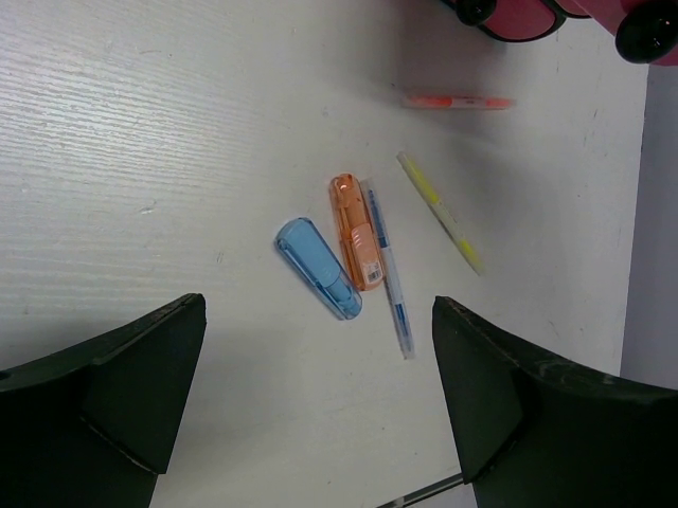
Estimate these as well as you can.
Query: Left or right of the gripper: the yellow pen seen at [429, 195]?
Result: Right
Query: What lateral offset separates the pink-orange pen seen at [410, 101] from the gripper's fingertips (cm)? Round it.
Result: Right 7 cm
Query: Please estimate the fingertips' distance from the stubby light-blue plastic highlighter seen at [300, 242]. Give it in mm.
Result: ~121 mm
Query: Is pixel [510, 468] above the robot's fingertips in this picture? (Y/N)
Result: N
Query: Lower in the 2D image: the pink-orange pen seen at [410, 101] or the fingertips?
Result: The fingertips
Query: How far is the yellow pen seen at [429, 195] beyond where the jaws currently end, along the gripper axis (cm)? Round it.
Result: ~18 cm
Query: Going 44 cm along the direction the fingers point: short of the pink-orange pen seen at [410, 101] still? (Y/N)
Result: N
